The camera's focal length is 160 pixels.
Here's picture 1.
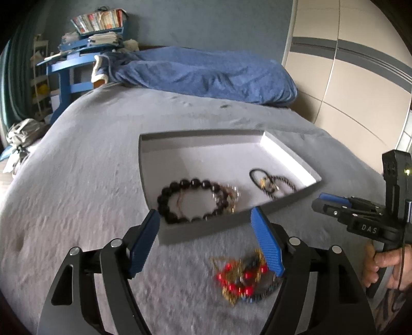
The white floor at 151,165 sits 0.247 meters from the camera.
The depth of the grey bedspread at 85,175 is 0.198 meters.
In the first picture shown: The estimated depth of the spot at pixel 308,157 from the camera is 0.392 meters.
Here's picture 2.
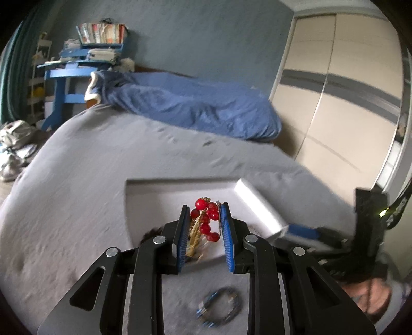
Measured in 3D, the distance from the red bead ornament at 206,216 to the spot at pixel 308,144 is 1.647 meters.
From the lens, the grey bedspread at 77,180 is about 0.262 meters away.
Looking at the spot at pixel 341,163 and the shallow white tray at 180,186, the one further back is the spot at pixel 341,163.
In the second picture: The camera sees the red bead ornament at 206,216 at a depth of 0.135 meters.
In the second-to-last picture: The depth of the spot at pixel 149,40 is 1.150 meters.
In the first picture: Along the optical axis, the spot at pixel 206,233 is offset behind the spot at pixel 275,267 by 0.100 meters.
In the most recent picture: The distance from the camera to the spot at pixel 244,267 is 0.065 meters.
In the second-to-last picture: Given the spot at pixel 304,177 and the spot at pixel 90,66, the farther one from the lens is the spot at pixel 90,66.
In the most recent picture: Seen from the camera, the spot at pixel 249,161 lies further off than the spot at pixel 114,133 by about 0.156 meters.
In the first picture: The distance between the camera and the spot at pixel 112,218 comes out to 0.160 meters.
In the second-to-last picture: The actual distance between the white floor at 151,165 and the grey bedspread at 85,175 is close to 0.114 meters.
